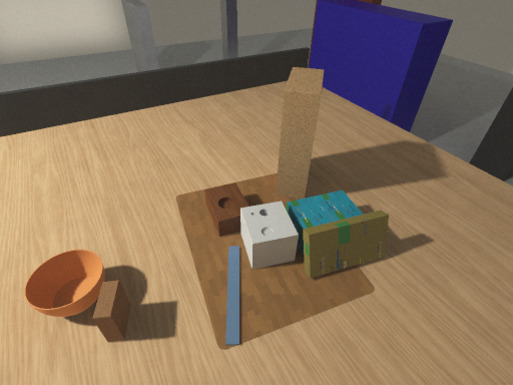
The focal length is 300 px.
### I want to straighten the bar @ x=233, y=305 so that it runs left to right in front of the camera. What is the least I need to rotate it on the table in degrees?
87 deg

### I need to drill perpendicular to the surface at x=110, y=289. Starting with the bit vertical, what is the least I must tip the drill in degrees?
1 deg

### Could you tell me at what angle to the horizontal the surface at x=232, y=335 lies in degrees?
0 deg

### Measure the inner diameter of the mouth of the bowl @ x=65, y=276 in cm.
10 centimetres

